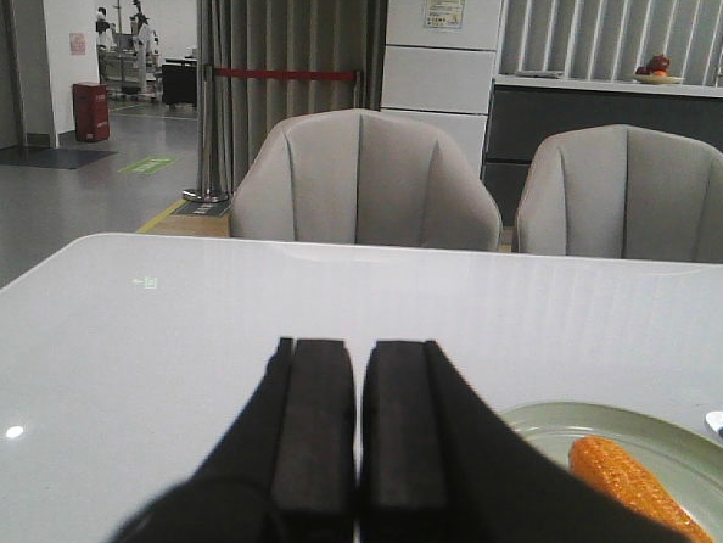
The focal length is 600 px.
Q1. How much extra distance from the camera does pixel (x=393, y=172) have compared with pixel (x=309, y=262)?
A) 68.7 centimeters B) 36.7 centimeters C) 240.8 centimeters D) 128.6 centimeters
A1. B)

Q2. distance from camera to pixel (x=653, y=212)?
A) 85.9 centimeters B) 60.5 centimeters C) 121.9 centimeters
A2. C)

Q3. How far is pixel (x=719, y=233) to pixel (x=393, y=172)?
A) 37.0 centimeters B) 111.0 centimeters C) 64.1 centimeters
A3. C)

Q4. Identify the one closer to the camera: pixel (x=183, y=360) or pixel (x=719, y=233).
A) pixel (x=183, y=360) B) pixel (x=719, y=233)
A4. A)

Q5. Along the viewing direction, how far away is pixel (x=259, y=188)?
A) 66.8 centimeters B) 112.4 centimeters
A5. B)

Q6. What's the range from the camera to pixel (x=603, y=210)?
A) 67.6 centimeters B) 122.7 centimeters
A6. B)

